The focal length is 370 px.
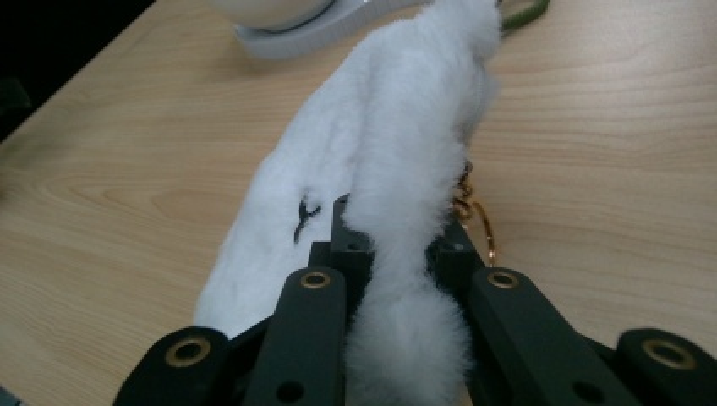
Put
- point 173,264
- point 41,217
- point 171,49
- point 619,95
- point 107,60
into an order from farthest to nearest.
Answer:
point 107,60 → point 171,49 → point 41,217 → point 173,264 → point 619,95

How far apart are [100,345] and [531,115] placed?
0.25 m

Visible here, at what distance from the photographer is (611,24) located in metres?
0.20

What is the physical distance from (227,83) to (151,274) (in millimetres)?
182

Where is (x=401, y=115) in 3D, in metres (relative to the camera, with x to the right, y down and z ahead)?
(0.010, -0.020, 0.087)

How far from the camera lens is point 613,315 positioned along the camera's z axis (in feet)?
0.41

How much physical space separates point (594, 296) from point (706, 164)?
0.07 meters

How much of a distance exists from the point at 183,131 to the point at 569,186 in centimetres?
27.5

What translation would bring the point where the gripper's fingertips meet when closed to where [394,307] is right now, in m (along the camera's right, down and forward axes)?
(-0.002, 0.014, -0.041)

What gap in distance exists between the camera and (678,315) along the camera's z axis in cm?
11.8

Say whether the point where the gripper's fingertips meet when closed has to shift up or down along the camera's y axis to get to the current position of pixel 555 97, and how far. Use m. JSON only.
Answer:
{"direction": "up", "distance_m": 0.061}

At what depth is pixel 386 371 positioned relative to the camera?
0.213 ft

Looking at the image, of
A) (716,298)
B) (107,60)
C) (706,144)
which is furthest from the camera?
(107,60)

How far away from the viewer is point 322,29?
0.973ft

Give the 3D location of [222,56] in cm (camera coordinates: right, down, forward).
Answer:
(-13.2, -14.3, 35.8)

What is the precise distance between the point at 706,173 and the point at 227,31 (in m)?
0.41

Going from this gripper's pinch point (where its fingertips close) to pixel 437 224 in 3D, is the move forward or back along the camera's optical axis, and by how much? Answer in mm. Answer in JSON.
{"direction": "back", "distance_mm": 28}

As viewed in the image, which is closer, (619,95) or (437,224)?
(437,224)

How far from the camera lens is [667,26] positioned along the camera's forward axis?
0.19m

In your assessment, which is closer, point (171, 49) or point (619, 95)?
point (619, 95)

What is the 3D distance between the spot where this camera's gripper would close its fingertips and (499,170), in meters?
0.09

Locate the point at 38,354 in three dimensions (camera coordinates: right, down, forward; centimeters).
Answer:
(-17.8, 8.5, 20.4)

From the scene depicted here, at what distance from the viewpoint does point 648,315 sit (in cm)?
12.1

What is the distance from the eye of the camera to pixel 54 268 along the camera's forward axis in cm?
24.6

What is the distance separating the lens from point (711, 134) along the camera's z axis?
0.15 metres

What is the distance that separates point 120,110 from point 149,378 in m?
0.39

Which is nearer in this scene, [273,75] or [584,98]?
[584,98]
